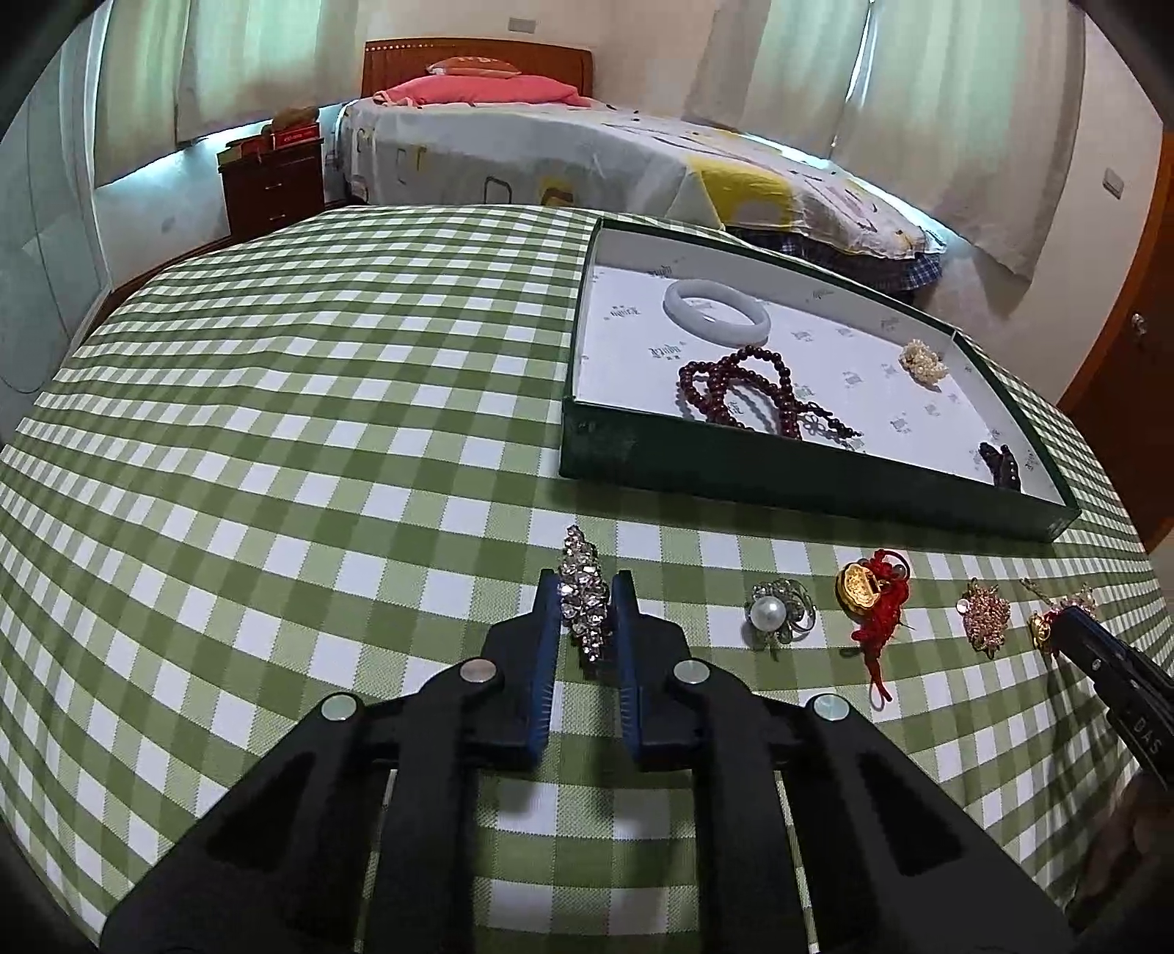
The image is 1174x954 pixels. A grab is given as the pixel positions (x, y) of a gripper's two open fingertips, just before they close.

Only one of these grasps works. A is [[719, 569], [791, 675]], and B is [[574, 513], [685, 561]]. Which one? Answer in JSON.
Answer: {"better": "A", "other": "misses"}

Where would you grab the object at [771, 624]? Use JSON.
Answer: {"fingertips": [[719, 546], [801, 691]]}

